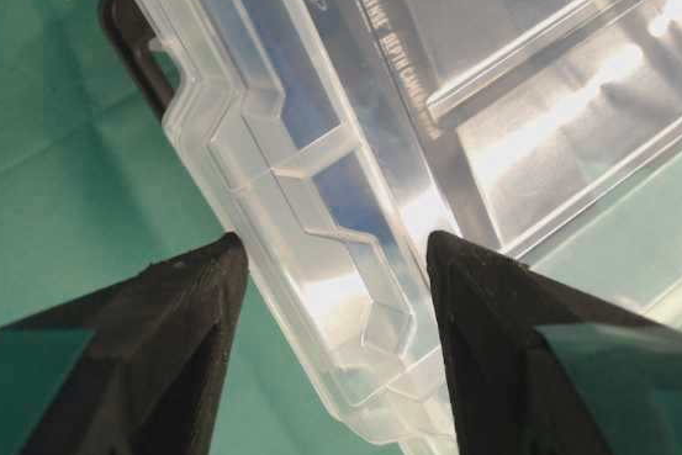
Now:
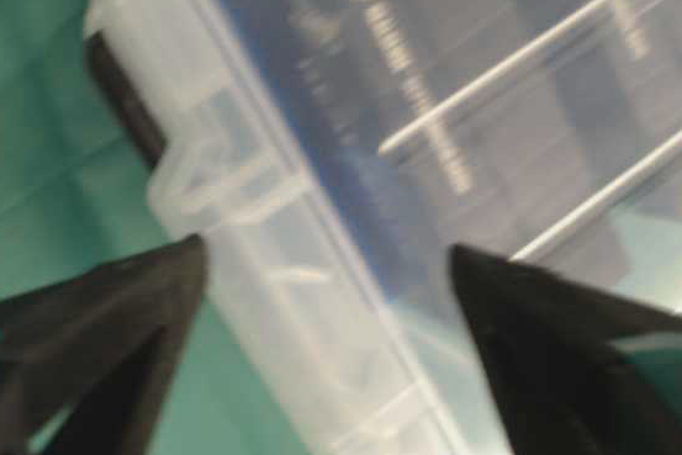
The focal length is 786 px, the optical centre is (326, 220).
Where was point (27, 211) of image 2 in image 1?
[53, 160]
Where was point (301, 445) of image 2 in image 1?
[307, 380]
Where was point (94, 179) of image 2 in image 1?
[113, 130]
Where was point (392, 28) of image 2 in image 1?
out of view
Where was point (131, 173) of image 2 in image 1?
[147, 125]
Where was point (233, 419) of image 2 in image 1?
[243, 354]
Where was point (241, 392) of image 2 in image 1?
[250, 329]
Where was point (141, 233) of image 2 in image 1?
[157, 181]
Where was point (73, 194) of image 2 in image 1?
[94, 144]
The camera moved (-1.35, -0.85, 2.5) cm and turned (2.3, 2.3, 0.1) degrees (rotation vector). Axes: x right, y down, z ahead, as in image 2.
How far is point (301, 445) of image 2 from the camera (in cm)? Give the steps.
In image 1: (307, 380)
Lens distortion: small
With the camera's turn undone = (307, 380) rotated by (-2.3, -2.3, -0.1) degrees = (275, 414)
Disparity in y = 414 - 445 = -31 px
Pixels from centre = 414 - 220 = 194 px
Depth = (focal length × move down - pixels from centre × move ahead) / disparity = (786 × (-0.85) - 194 × 2.5) / (-31) = (-668.1 - 485) / (-31) = -1153.1 / (-31) = 37.2 cm
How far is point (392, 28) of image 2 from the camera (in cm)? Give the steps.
In image 1: out of view, so can't triangulate
Estimated depth ≈ 23.7 cm
